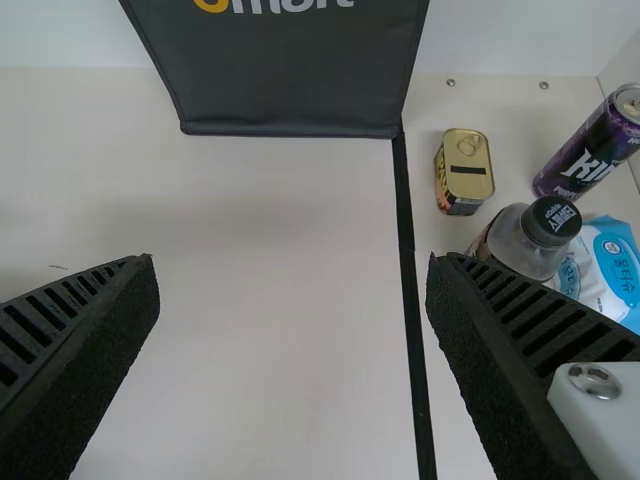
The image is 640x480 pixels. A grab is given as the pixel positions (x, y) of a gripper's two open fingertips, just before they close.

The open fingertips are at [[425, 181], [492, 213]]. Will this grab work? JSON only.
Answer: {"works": true}

